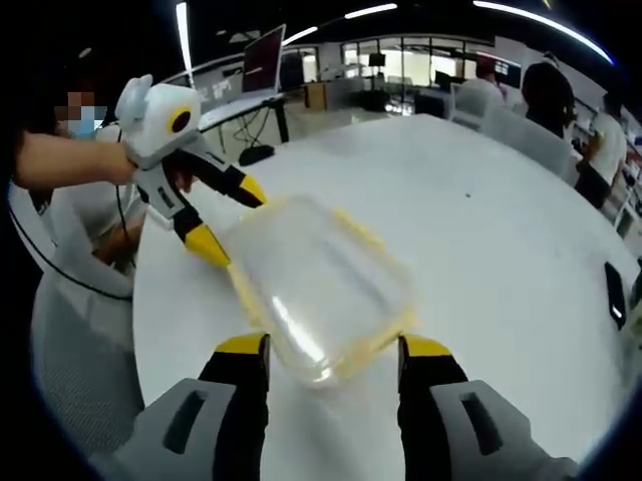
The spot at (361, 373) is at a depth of 0.157 meters.
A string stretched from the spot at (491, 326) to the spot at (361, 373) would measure 0.144 meters.
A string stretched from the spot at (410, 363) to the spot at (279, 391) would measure 0.134 meters.
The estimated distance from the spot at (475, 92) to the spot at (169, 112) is 2.260 meters.
